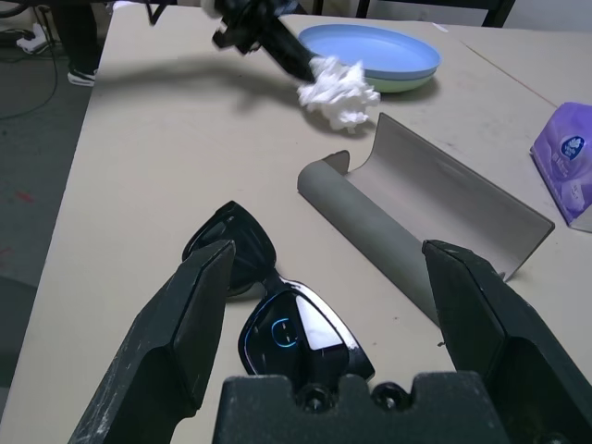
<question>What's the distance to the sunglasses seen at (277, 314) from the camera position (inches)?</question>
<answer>Looks like 7.5 inches.</answer>
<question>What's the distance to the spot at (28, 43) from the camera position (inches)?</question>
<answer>Looks like 79.3 inches.</answer>
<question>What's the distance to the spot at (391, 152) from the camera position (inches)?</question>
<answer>Looks like 12.1 inches.</answer>
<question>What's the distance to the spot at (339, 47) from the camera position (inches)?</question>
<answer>Looks like 19.9 inches.</answer>
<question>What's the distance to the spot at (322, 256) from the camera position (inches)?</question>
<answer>Looks like 9.6 inches.</answer>
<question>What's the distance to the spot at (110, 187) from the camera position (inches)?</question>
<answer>Looks like 10.2 inches.</answer>
